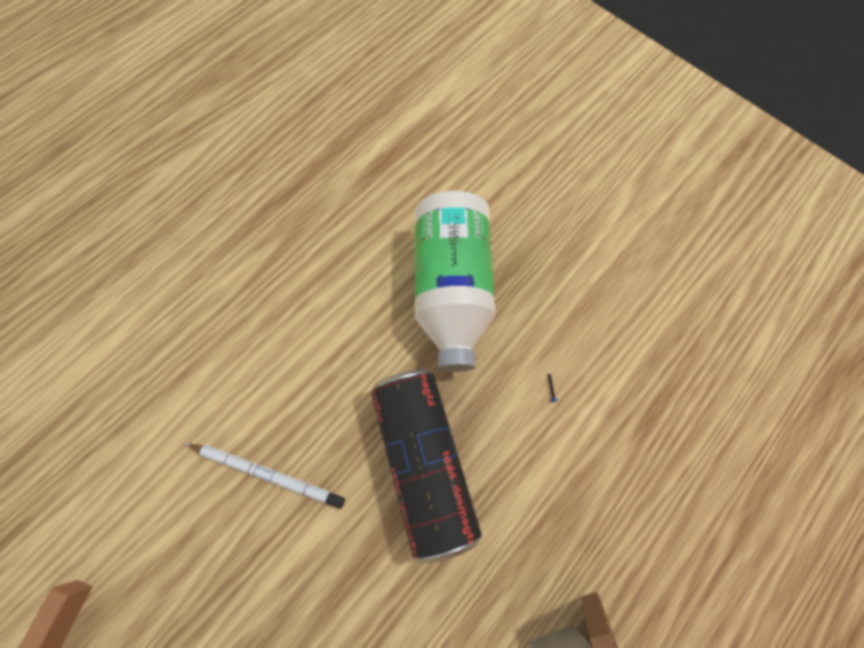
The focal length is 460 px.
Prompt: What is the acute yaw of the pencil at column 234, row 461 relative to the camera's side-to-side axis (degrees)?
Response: 19°.

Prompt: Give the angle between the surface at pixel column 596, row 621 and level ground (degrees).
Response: 90°.

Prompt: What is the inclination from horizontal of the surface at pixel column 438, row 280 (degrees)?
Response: 27°.

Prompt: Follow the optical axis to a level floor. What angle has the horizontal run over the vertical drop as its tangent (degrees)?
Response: 17°.

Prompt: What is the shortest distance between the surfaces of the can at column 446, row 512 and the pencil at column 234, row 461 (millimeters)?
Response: 45 mm.

